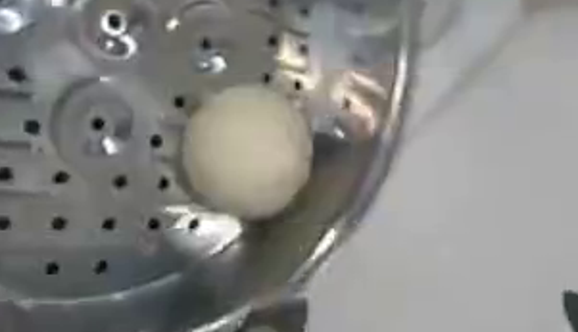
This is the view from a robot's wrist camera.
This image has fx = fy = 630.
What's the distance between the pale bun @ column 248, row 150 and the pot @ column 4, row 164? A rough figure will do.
About 110mm
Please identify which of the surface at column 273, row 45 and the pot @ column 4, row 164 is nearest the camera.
The pot @ column 4, row 164
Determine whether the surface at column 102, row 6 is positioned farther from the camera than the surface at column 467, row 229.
No
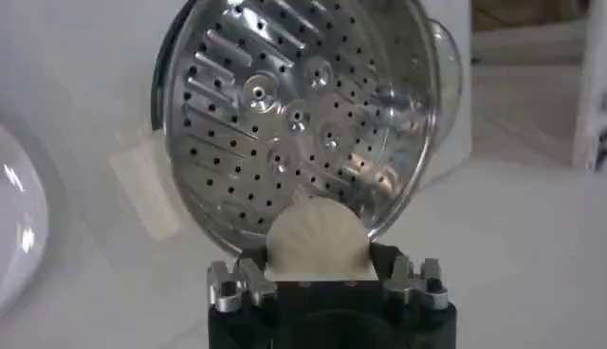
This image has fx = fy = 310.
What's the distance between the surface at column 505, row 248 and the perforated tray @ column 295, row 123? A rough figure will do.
About 394mm
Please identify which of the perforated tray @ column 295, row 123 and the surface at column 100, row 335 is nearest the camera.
The perforated tray @ column 295, row 123
